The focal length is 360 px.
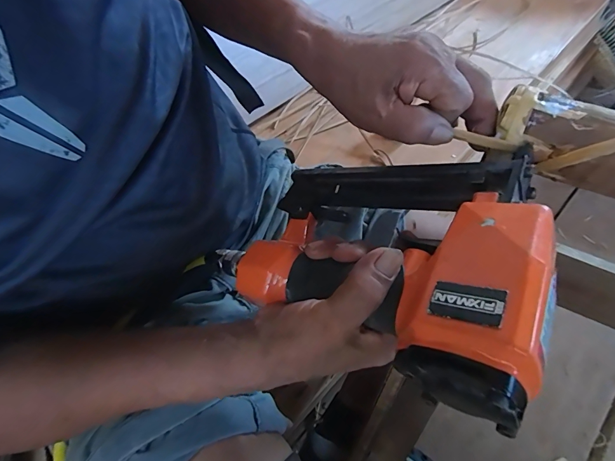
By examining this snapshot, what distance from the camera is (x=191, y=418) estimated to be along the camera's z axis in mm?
271

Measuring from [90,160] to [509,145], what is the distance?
0.869ft

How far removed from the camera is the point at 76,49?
18.5 cm

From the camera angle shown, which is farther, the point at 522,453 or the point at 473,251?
the point at 522,453

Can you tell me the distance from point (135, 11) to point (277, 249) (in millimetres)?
169

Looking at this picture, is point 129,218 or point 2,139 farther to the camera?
point 129,218

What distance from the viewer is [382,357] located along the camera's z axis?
219mm

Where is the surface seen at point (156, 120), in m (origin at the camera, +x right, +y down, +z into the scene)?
(-0.098, -0.072, 0.236)

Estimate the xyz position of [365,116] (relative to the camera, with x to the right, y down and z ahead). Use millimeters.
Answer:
(39, -77, 244)

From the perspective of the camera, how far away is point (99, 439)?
0.267m

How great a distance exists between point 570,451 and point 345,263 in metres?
0.721

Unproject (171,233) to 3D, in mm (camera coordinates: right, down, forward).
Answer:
(-105, 3, 281)

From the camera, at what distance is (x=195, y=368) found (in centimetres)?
22.2

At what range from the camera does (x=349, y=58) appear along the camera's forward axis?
238mm

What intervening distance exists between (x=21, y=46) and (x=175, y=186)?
11.9cm

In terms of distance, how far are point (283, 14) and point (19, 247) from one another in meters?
0.228

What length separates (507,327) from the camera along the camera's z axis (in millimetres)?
148

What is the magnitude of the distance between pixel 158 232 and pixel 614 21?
152.4cm

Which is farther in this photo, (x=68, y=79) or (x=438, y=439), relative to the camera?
(x=438, y=439)

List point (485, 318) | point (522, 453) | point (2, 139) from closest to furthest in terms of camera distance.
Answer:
point (485, 318)
point (2, 139)
point (522, 453)

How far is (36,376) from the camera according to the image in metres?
0.225

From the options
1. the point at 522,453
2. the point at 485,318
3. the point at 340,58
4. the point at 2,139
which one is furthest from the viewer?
the point at 522,453

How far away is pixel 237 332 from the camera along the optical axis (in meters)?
0.237
